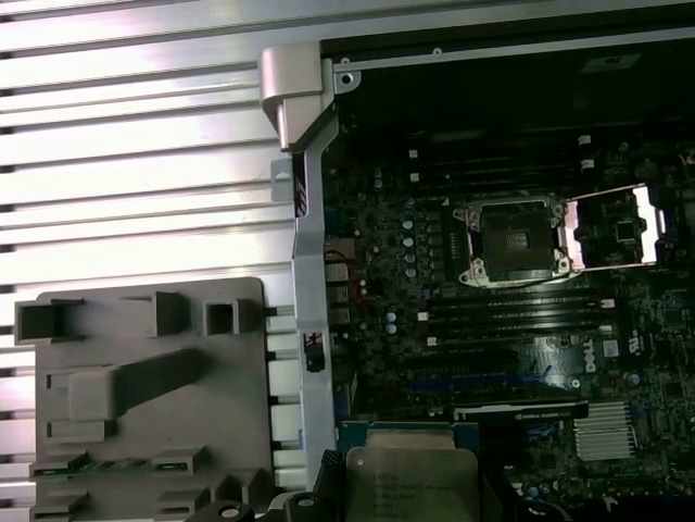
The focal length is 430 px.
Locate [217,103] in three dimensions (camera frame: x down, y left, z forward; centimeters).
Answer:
(-15.5, 12.2, 40.7)

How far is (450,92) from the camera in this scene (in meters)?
0.269

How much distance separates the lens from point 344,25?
1.331 feet

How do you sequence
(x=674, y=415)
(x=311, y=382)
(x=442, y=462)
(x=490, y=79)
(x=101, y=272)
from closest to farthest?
(x=442, y=462) < (x=311, y=382) < (x=490, y=79) < (x=674, y=415) < (x=101, y=272)

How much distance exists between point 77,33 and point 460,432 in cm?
50.2

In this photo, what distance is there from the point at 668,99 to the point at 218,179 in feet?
1.195

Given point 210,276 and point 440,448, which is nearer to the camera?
point 440,448

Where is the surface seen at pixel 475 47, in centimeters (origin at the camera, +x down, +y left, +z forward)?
(-11.6, -6.8, 22.5)

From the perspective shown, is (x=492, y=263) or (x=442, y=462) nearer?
(x=442, y=462)

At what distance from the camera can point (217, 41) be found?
1.352 feet

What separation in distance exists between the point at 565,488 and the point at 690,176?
0.908 feet

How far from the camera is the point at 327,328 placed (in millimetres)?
217

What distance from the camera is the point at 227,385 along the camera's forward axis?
38.1 centimetres

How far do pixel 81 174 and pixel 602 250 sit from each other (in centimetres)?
47.7

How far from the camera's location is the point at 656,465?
0.338 meters

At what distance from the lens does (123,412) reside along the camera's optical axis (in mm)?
256

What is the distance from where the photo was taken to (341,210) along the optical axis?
1.210ft

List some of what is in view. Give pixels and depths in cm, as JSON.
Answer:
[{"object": "bracket", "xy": [609, 227], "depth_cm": 35.2}, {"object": "cpu", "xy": [419, 477], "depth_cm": 14.0}]
